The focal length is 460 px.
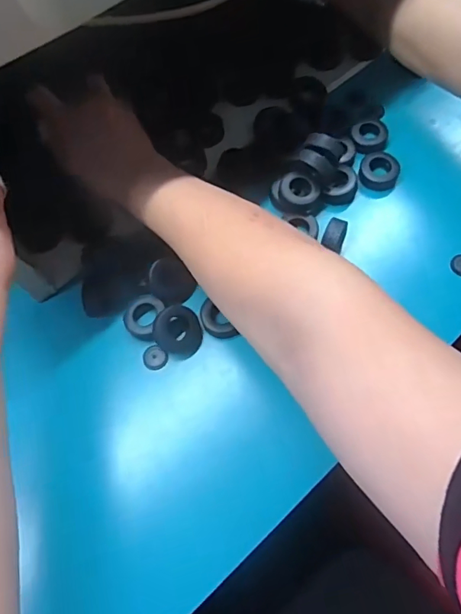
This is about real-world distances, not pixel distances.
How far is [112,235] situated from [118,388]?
143mm

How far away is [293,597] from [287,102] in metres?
0.534

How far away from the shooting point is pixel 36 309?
16.64 inches

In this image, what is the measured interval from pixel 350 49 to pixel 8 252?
43.9 centimetres

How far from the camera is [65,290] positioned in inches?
17.03

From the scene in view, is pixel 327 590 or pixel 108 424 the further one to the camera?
pixel 327 590

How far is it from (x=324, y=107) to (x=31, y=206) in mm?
306

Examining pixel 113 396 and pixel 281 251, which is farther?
pixel 113 396

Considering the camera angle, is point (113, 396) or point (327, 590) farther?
point (327, 590)

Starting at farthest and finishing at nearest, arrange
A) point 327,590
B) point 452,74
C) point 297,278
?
point 327,590 → point 452,74 → point 297,278

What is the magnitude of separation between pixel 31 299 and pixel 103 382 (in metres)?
0.100

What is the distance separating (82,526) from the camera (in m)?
0.401

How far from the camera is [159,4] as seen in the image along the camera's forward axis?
524mm

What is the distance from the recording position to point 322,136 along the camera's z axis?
16.20 inches

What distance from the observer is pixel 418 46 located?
40.5 cm

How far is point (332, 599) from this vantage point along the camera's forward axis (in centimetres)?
51.4

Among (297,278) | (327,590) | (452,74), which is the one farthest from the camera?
(327,590)

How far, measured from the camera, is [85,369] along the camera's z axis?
0.437 m

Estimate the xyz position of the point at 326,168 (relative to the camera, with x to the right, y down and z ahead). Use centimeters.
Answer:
(8.8, -12.8, 41.0)

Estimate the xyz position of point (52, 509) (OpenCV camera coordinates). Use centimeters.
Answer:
(-14.5, 16.3, 40.1)

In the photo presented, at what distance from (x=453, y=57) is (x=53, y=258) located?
0.403m

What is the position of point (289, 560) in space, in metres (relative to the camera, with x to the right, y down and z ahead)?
(0.065, 0.276, 0.538)

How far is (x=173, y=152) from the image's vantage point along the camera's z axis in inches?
17.99
